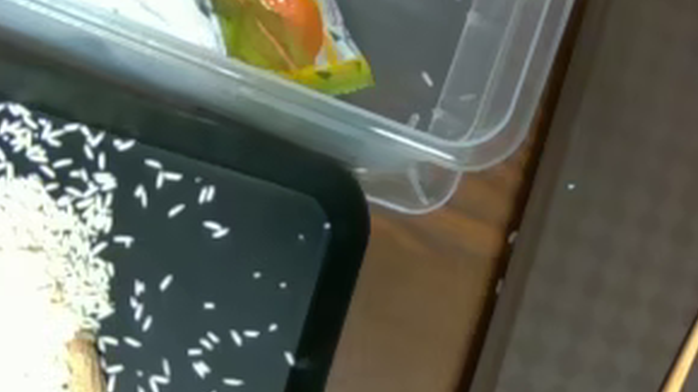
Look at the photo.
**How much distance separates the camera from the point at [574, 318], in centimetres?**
33 centimetres.

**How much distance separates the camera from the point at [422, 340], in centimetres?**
32 centimetres.

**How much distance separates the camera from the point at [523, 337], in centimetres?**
33 centimetres.

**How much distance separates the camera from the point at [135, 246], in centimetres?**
31 centimetres.

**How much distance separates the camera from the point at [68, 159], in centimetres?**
31 centimetres.

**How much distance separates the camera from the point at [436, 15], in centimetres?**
34 centimetres.

